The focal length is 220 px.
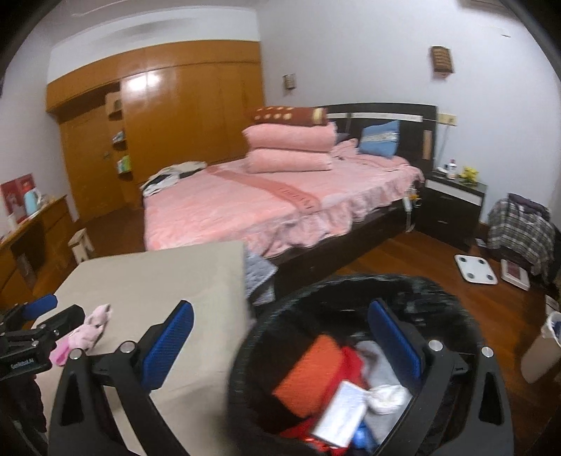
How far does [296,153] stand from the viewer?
1339 millimetres

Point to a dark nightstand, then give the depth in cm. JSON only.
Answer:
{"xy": [452, 210], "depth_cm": 115.4}

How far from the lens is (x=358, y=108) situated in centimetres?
185.2

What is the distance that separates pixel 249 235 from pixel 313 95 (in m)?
2.47

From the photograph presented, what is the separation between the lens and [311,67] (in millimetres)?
2125

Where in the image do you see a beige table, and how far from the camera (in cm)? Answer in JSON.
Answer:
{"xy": [158, 281], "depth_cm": 40.9}

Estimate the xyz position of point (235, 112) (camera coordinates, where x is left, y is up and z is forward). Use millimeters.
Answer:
(735, 2066, 3023)

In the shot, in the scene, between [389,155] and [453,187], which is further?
[389,155]

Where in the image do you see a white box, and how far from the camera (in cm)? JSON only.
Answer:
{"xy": [342, 414], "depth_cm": 22.2}

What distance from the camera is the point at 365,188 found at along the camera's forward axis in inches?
44.14

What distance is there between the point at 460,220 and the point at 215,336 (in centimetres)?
162.3

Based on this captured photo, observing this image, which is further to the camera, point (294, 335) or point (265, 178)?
point (265, 178)

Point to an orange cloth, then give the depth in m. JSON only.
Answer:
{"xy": [312, 372], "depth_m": 0.270}

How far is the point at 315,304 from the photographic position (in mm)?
333

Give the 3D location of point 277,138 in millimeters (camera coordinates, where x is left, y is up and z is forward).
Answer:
(24, 656, 1295)

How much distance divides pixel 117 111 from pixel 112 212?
168.8 cm

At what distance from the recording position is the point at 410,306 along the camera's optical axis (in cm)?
28.2

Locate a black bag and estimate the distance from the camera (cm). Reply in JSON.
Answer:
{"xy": [351, 291], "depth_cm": 33.8}

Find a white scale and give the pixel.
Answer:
(475, 268)

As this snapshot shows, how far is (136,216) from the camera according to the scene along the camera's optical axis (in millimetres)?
2435

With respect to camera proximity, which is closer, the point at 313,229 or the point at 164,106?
the point at 313,229

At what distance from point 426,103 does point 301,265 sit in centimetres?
176.6

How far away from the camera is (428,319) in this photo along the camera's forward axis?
25.5cm
